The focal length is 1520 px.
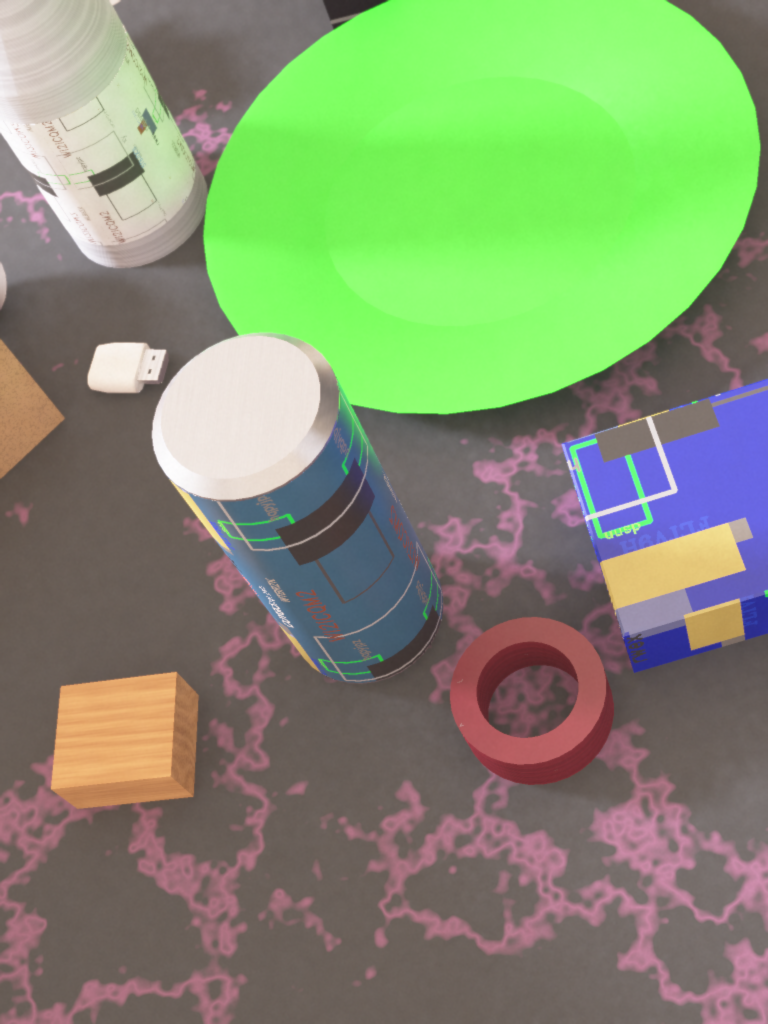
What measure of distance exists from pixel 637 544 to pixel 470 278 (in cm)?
14.8

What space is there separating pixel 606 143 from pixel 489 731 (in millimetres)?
248

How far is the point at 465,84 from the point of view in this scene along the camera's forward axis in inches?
24.45

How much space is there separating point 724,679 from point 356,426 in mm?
148

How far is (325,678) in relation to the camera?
1.677ft

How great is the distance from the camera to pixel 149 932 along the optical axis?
0.484 meters

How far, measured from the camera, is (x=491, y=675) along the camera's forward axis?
48.5 cm

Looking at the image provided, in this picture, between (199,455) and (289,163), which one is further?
(289,163)

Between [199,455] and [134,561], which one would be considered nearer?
[199,455]

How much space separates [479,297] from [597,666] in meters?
0.164

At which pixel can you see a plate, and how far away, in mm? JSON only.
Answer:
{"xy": [483, 194], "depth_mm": 590}

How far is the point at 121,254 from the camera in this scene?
24.33 inches

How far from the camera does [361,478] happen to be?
0.422m

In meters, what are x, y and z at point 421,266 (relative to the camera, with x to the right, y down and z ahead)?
(0.014, -0.094, 0.581)

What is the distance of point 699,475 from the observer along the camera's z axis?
0.478 m

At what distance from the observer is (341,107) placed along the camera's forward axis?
625mm

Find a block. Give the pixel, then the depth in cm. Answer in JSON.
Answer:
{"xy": [126, 741], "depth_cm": 49.5}

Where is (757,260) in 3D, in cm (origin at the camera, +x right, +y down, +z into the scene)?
(13.5, -9.1, 54.8)

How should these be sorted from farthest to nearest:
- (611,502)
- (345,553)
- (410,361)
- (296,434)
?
1. (410,361)
2. (611,502)
3. (345,553)
4. (296,434)
